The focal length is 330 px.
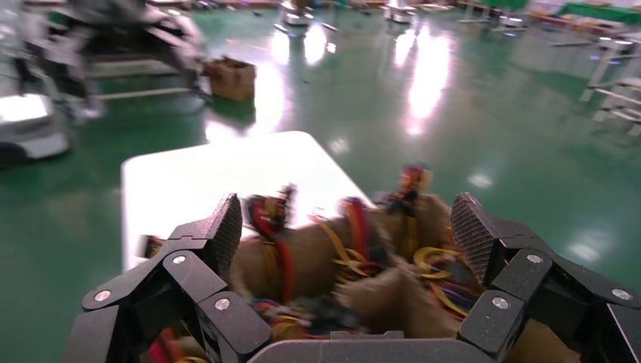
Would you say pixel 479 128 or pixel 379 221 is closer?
pixel 379 221

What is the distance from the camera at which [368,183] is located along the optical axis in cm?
187.1

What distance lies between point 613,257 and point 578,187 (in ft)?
1.904

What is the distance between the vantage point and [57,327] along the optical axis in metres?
1.059

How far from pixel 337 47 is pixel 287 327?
412.9cm

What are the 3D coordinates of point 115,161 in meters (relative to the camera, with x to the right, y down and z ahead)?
(-1.141, -0.131, 1.801)

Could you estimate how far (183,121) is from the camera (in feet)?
7.442

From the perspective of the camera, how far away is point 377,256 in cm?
39.7

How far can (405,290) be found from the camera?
0.373 metres

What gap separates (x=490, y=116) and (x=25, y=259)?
3.081 m

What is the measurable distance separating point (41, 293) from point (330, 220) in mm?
1287

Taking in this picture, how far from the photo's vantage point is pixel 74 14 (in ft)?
0.900

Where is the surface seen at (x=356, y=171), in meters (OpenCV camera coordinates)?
(0.199, -0.082, 1.950)

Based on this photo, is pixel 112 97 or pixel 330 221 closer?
pixel 330 221

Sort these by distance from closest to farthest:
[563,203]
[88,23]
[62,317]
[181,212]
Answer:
1. [88,23]
2. [181,212]
3. [62,317]
4. [563,203]

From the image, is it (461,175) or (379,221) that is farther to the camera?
(461,175)

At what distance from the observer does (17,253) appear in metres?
1.261

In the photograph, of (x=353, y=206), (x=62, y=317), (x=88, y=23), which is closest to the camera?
(x=88, y=23)

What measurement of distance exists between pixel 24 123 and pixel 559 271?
82.97 inches

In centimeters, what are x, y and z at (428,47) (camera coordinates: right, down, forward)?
(139.0, -181.6, 432.0)

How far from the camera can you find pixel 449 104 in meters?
2.876

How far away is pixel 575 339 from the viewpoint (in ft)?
0.307

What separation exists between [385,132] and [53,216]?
1952mm
